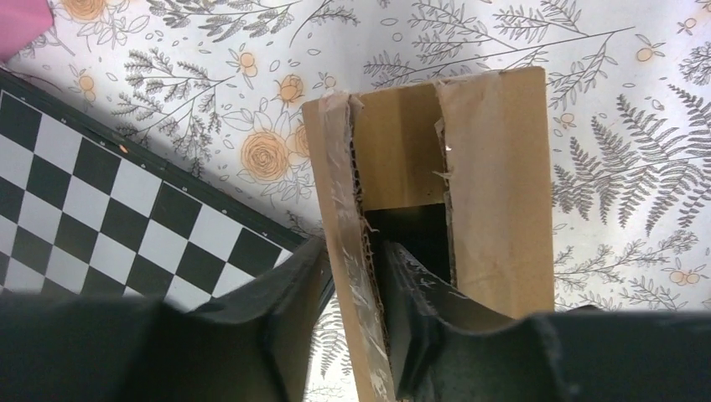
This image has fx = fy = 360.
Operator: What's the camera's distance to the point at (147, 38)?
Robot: 27.0 centimeters
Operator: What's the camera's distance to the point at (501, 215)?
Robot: 13.9 centimeters
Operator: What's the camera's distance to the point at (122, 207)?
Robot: 29.0 centimeters
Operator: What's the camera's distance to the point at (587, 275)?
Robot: 27.0 centimeters
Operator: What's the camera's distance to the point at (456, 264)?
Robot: 14.0 centimeters
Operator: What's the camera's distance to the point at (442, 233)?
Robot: 15.0 centimeters
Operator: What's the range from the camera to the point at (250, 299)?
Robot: 8.4 centimeters
